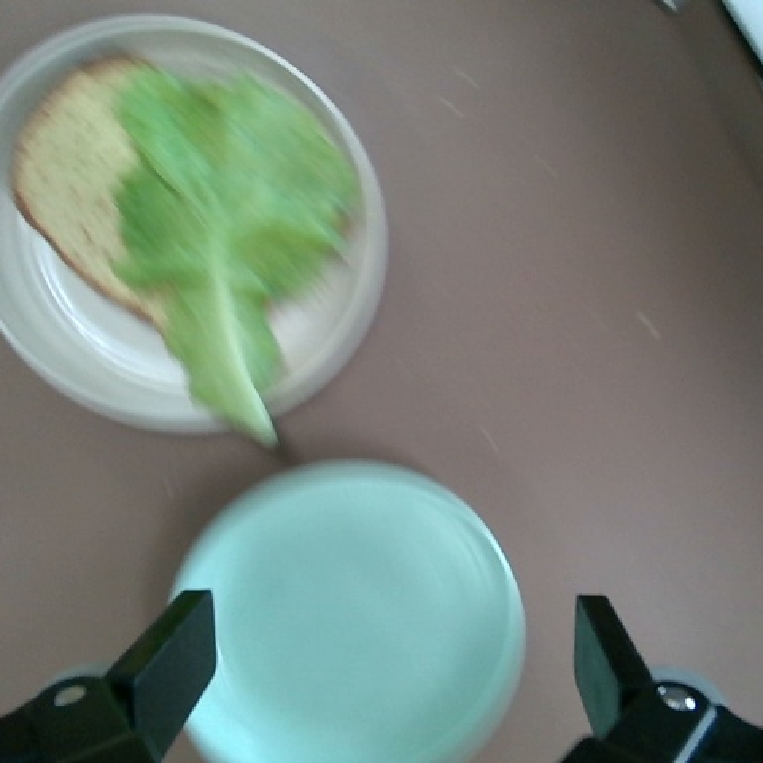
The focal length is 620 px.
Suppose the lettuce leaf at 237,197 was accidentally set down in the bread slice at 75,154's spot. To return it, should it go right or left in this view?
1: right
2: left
1
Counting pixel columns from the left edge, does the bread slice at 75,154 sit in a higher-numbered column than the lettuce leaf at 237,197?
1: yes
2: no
2
